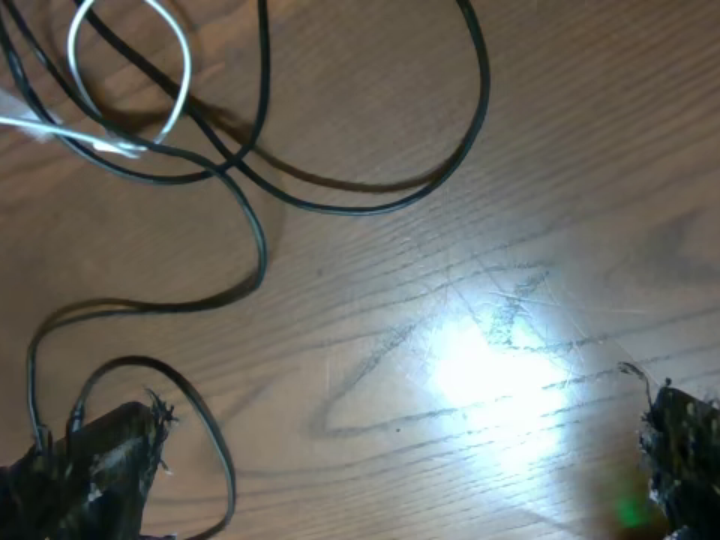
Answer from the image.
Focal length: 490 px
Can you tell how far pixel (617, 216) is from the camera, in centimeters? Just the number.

23.9

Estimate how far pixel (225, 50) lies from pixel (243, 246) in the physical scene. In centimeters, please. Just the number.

11.1

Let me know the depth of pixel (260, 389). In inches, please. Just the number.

13.1

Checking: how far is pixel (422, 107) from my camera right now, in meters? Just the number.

0.249

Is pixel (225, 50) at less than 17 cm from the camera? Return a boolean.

False

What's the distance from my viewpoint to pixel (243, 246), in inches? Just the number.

11.9

